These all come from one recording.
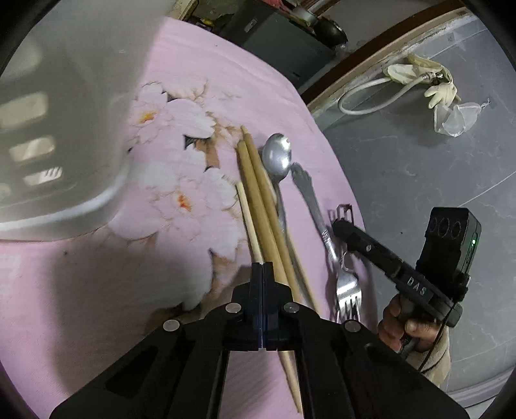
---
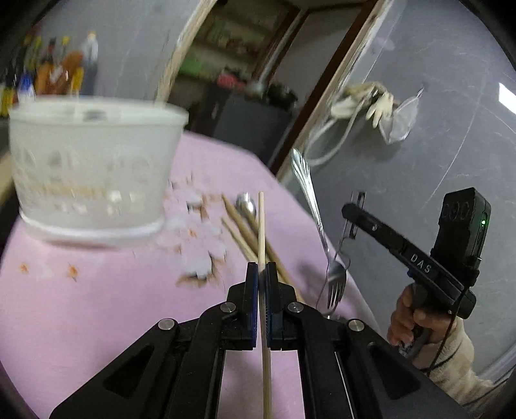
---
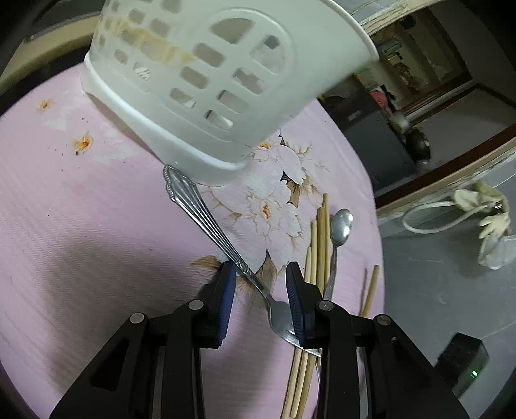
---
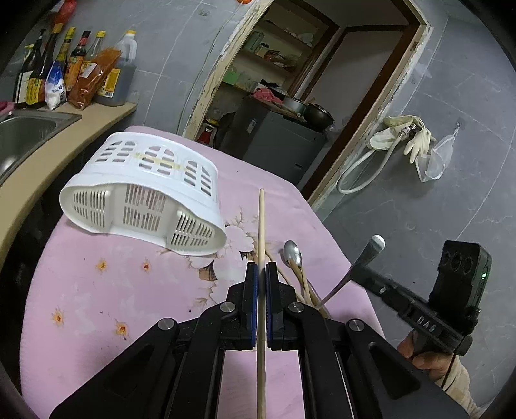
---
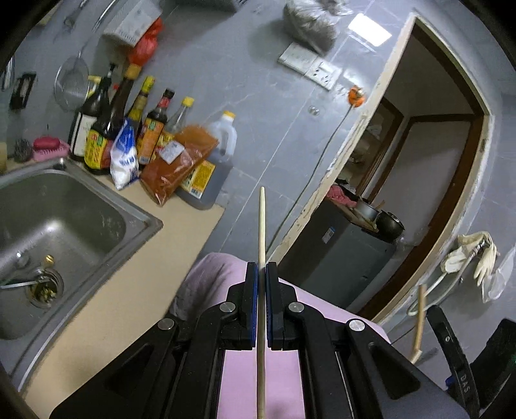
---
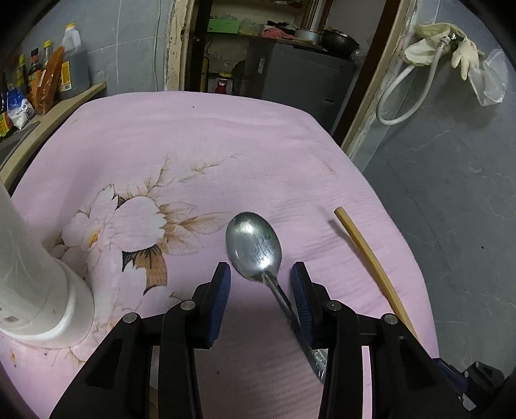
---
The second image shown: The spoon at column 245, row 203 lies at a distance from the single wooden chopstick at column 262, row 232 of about 16.7 cm.
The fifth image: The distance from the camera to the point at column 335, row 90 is 45.4 cm.
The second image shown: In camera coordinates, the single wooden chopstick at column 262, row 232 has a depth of 13.6 cm.
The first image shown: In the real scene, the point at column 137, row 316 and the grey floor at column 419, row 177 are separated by 82.2 cm, point to point.
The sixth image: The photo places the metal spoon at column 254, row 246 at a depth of 11.7 cm.
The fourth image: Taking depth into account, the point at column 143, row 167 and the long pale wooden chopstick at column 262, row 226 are 13.5 cm apart.
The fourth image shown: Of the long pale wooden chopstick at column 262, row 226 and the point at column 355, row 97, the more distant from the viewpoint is the point at column 355, row 97.
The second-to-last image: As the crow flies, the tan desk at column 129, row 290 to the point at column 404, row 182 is 174.1 cm.
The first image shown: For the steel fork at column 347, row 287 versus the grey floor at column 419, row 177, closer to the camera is the steel fork.
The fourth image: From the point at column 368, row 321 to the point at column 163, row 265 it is 31.8 cm.
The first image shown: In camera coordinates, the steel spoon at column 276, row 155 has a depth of 17.1 cm.
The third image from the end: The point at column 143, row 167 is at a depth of 17.3 cm.
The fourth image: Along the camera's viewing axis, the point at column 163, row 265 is 18.5 cm out.
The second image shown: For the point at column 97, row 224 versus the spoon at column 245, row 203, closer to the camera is the point at column 97, row 224.
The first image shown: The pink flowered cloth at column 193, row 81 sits 16.1 cm from the camera.
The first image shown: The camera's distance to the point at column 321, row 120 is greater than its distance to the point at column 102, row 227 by 75.6 cm.
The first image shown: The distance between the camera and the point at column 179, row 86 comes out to 14.6 cm.
